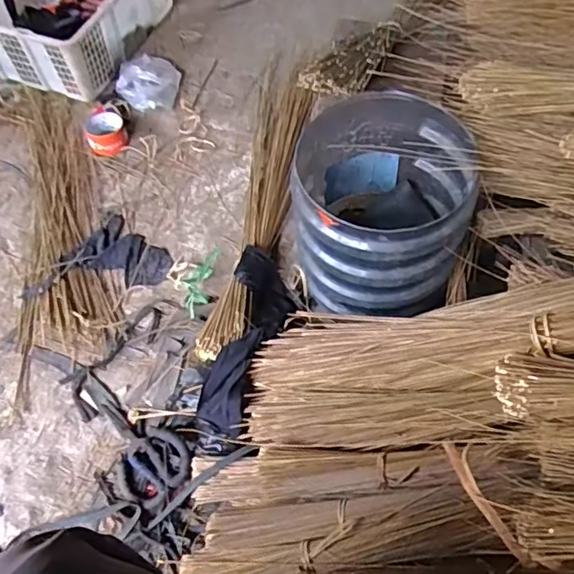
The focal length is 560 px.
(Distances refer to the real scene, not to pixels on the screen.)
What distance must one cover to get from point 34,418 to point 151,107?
714 mm

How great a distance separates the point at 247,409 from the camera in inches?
31.74

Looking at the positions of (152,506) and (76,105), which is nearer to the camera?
(152,506)

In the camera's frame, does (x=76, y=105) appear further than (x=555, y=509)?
Yes

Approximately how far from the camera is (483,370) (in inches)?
27.58

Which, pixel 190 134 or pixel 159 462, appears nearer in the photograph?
pixel 159 462

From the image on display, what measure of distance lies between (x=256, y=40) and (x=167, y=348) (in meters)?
0.84

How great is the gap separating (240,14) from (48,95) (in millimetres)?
505

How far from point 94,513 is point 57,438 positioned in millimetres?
141

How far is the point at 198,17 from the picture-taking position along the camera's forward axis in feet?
4.85

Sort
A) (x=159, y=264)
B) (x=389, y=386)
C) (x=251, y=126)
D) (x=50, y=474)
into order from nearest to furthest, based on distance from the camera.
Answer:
(x=389, y=386), (x=50, y=474), (x=159, y=264), (x=251, y=126)

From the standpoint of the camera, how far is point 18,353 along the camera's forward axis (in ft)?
3.11

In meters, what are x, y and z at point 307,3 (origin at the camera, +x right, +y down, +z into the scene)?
(0.056, -0.693, 1.440)

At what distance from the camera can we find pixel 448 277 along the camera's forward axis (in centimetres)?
88.3

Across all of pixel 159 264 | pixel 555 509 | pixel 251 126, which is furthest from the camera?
pixel 251 126

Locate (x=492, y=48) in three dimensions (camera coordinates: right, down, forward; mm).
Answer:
(318, -364, 870)

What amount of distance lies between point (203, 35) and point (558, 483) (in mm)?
1292

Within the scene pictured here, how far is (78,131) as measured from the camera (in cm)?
125.3

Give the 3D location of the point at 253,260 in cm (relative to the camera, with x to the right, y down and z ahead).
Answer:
(-5.6, -4.3, 97.3)

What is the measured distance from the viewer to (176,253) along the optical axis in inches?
41.90

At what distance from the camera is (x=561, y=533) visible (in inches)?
20.41

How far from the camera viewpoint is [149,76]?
51.34 inches

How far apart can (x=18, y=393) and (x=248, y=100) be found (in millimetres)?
760
